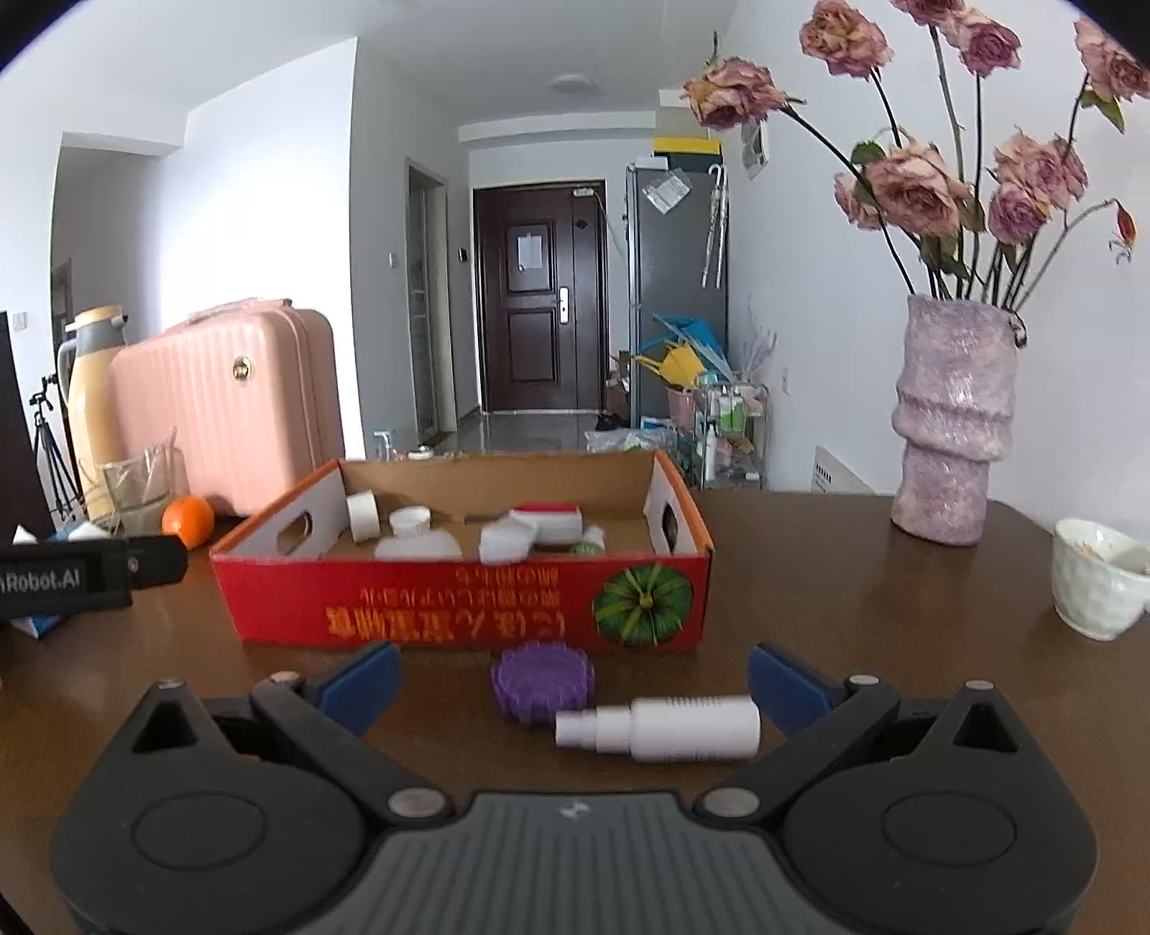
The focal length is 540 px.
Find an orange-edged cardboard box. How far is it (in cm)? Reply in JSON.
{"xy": [297, 582], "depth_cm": 30.1}
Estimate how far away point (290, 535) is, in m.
0.421
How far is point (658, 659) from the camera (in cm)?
31.7
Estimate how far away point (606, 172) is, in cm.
390.4
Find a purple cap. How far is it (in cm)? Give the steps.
Pixel: (537, 680)
Edges: (492, 683), (594, 683)
Apparent size = 594 - 492 = 102 px
True size ≈ 5.3 cm
Depth = focal length * true size / apparent size = 540 * 5.3 / 102 = 28.1 cm
